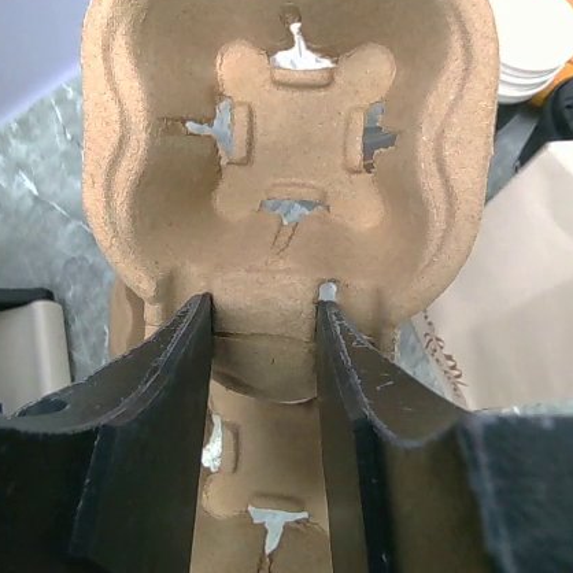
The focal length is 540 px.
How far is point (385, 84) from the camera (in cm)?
15.9
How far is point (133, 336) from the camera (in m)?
0.408
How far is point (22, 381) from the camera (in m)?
0.419
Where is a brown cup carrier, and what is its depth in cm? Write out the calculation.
Location: (195, 4)
Edges: (84, 173), (485, 173)
Apparent size = 485 - 84 = 401 px
Physical size ≈ 10.2 cm
Depth = focal length * physical size / apparent size = 540 * 10.2 / 401 = 13.7 cm
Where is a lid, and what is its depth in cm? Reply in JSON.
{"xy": [539, 28], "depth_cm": 42.0}
